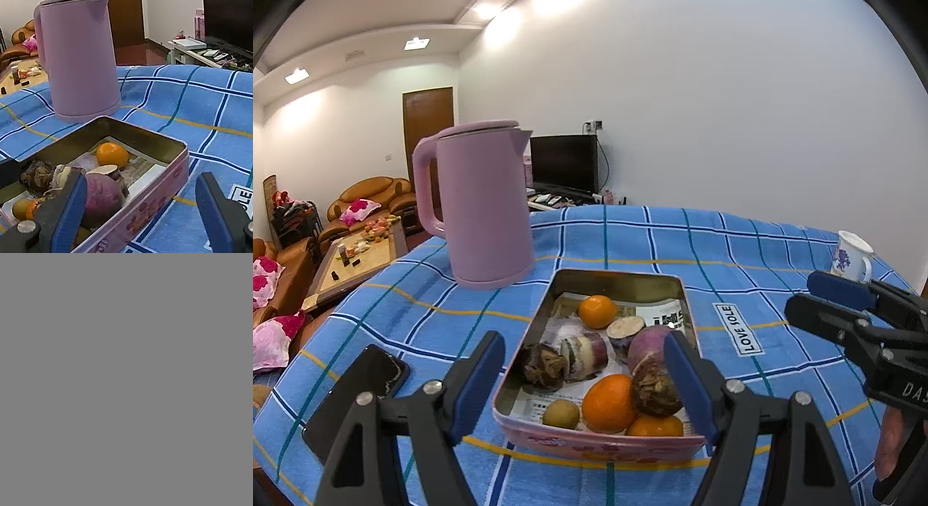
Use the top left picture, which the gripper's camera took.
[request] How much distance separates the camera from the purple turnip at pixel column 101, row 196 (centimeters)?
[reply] Around 21.2 centimetres
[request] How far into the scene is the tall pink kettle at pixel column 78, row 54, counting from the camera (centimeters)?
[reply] Around 40.6 centimetres
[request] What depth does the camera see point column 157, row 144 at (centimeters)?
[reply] Around 31.9 centimetres
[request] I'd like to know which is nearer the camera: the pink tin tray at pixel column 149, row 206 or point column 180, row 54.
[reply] The pink tin tray at pixel column 149, row 206
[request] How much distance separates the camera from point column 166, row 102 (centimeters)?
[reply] Around 45.9 centimetres
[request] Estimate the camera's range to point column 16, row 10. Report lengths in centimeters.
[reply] Around 369.9 centimetres
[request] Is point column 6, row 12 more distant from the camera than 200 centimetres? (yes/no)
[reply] Yes
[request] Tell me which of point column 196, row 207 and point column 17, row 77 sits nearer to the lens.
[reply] Point column 196, row 207
